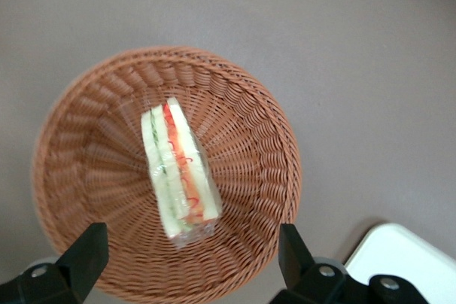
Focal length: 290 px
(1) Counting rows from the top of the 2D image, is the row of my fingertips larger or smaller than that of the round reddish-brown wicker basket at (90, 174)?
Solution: larger
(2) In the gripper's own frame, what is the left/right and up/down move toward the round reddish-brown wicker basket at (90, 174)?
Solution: 14.0 cm to the left, 2.7 cm down
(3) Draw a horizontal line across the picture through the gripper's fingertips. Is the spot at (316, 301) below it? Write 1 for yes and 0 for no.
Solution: 1
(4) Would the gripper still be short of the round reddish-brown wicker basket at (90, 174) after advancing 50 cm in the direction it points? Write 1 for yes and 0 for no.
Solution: 0
